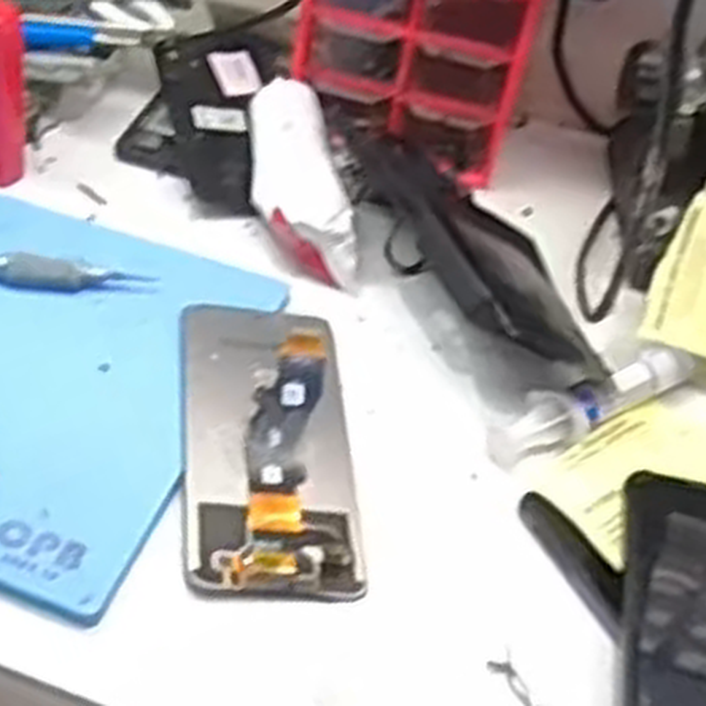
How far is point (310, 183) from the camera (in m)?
0.643
